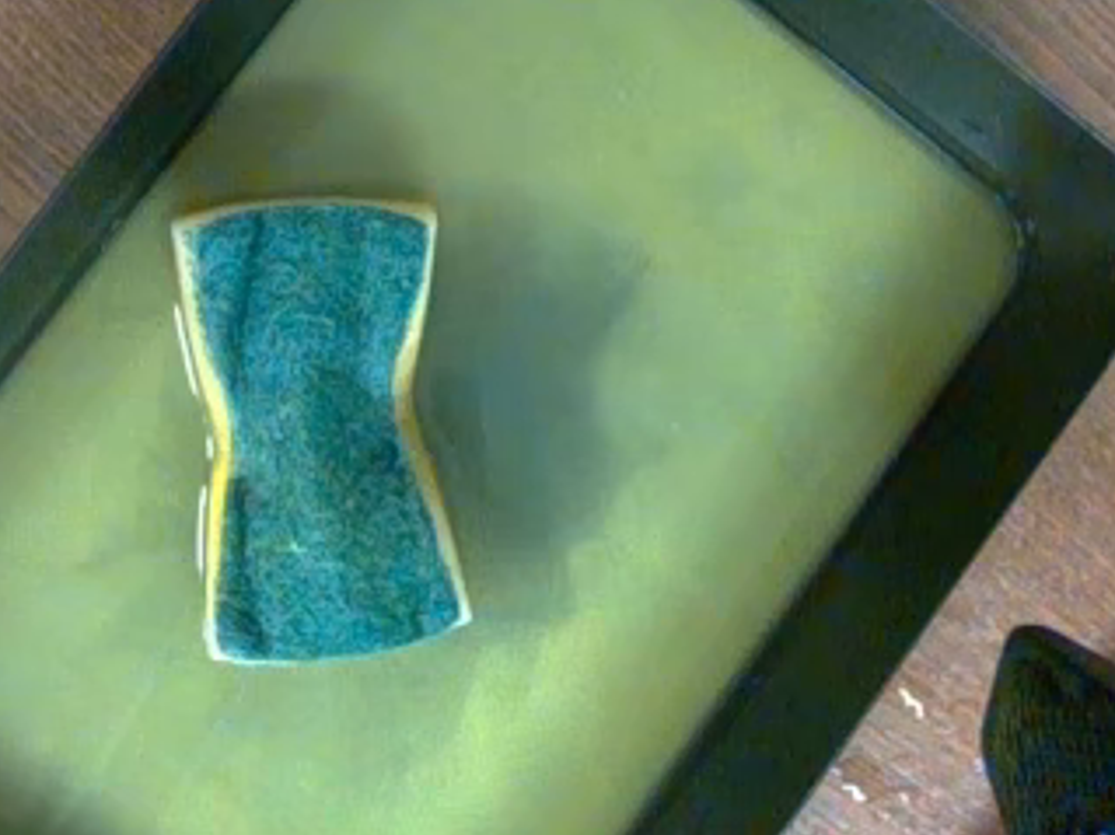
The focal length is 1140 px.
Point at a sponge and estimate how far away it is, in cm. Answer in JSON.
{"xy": [333, 564], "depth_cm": 22.2}
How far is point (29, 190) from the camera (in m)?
0.248
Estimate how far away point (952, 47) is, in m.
0.240
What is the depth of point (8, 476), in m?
0.243
